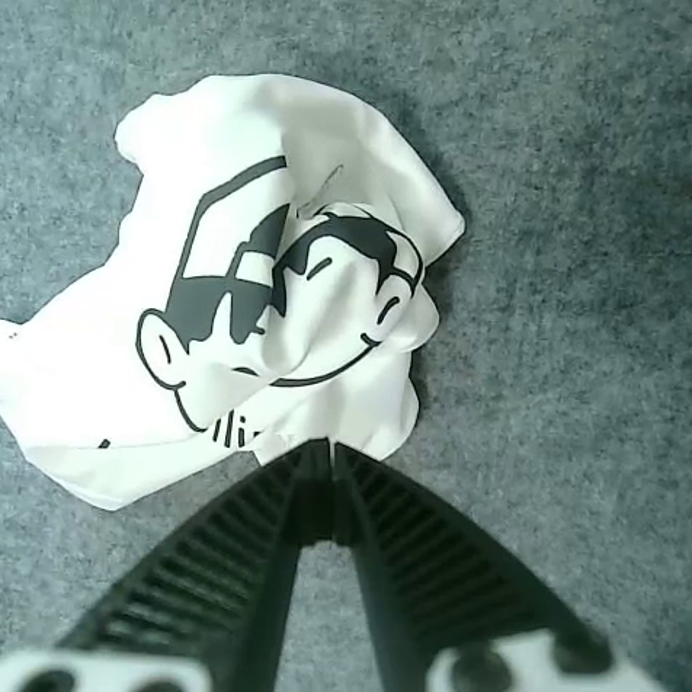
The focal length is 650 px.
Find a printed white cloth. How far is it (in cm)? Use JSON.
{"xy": [258, 310], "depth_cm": 19.1}
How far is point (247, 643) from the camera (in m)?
0.077
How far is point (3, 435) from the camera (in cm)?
31.1
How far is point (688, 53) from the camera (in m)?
0.244
